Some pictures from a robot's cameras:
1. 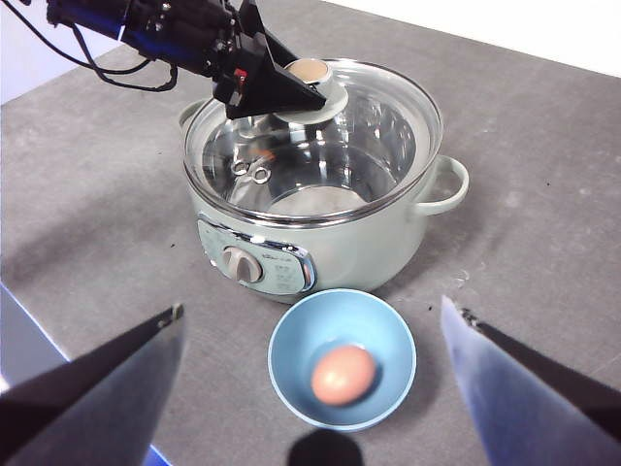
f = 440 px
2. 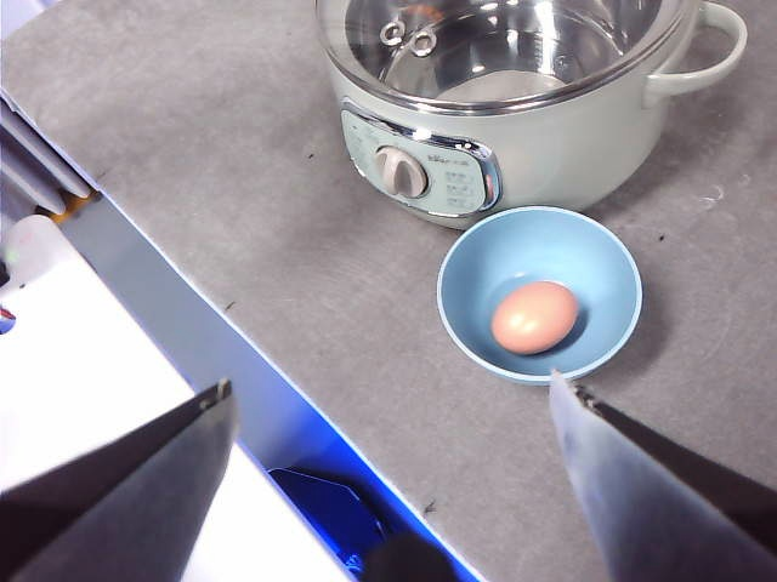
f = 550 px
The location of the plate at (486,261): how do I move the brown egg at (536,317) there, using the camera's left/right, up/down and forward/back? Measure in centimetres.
left 2.5 centimetres; up 3.7 centimetres; forward 3.4 centimetres

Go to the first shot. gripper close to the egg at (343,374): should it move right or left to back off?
left

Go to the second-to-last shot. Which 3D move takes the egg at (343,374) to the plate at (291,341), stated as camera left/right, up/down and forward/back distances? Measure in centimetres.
left 4.4 centimetres; up 2.0 centimetres; forward 2.8 centimetres

